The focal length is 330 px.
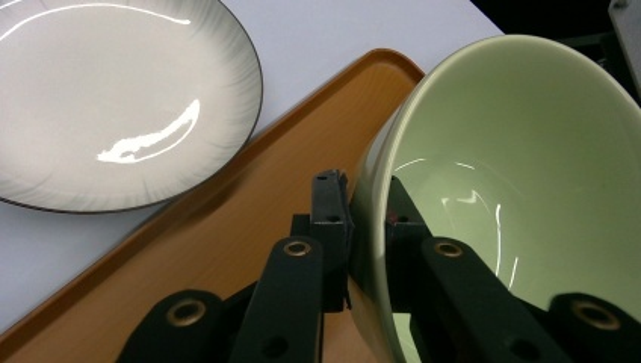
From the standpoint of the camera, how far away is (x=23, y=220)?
173 mm

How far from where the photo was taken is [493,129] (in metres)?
0.16

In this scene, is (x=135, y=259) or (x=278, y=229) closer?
(x=135, y=259)

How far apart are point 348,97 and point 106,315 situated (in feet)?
0.73

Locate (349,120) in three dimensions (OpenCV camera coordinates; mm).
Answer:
(24, -50, 269)

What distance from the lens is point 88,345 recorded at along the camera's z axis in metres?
0.16

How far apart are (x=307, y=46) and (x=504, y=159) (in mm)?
190

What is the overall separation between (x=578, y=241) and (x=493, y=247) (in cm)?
3.6

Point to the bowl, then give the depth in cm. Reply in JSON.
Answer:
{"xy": [520, 152], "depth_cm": 16.2}

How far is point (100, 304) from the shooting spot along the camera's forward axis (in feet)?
0.56

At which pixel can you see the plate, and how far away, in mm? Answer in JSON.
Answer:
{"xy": [106, 99], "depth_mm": 205}

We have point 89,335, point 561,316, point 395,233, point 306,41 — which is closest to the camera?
point 561,316

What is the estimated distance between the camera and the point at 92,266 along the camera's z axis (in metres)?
0.17

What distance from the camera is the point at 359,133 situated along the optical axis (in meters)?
0.27

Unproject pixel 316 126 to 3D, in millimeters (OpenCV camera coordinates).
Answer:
(-3, -43, 256)

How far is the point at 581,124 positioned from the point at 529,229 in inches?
2.33

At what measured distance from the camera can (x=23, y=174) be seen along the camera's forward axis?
172 mm

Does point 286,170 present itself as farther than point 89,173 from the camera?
Yes

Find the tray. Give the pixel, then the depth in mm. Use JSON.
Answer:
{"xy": [250, 220], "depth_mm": 213}

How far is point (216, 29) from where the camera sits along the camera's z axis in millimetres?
237
